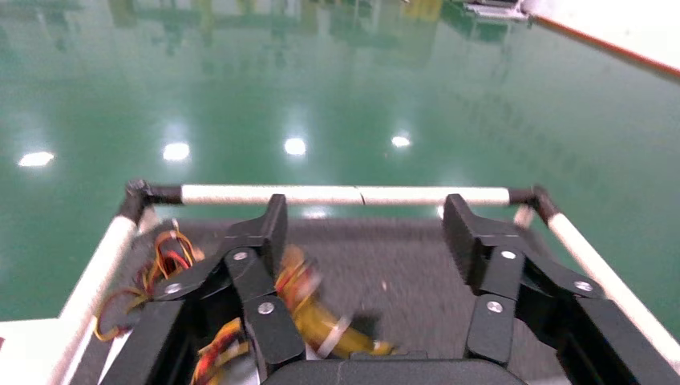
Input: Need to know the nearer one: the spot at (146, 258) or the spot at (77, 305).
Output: the spot at (77, 305)
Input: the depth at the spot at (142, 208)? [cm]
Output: about 49.8 centimetres
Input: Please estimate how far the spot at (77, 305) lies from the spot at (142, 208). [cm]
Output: about 15.7 centimetres
